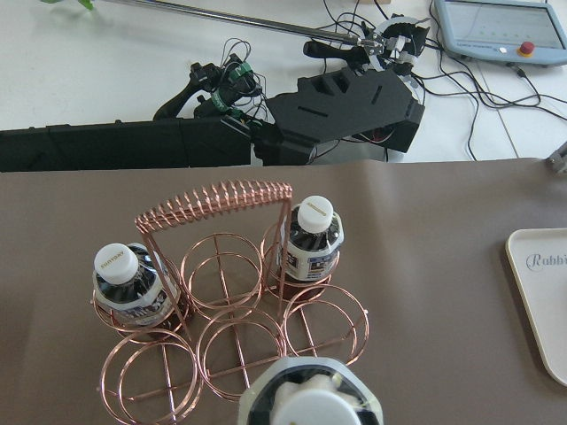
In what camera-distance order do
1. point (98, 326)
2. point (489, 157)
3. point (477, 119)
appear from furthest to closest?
point (477, 119)
point (489, 157)
point (98, 326)

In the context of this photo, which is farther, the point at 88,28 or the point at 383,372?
the point at 88,28

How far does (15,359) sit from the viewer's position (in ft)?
1.367

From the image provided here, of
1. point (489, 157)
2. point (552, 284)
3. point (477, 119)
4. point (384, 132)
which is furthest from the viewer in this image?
point (477, 119)

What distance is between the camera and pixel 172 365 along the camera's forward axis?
1.428 feet

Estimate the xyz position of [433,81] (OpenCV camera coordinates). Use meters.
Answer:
(0.294, -0.261, 0.808)

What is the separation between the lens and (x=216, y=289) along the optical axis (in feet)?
1.554

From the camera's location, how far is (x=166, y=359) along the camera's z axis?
1.426ft

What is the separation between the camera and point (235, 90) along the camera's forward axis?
25.54 inches

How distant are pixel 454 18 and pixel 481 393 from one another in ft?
2.443

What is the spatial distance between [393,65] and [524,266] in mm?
404

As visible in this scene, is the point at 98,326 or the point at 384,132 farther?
the point at 384,132

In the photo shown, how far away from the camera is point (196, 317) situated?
45.9 centimetres

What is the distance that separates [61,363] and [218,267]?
187 millimetres

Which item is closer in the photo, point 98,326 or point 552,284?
point 98,326

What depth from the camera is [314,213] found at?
34.8cm

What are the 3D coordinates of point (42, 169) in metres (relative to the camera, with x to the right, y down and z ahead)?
(-0.324, -0.061, 0.552)

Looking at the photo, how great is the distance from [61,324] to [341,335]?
11.96 inches

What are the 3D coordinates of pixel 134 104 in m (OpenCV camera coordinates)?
(-0.264, -0.196, 0.727)

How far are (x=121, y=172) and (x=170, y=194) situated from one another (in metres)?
0.069

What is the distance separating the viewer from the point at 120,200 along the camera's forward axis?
506 mm

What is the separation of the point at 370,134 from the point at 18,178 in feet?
1.579

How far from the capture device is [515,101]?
79.4 centimetres
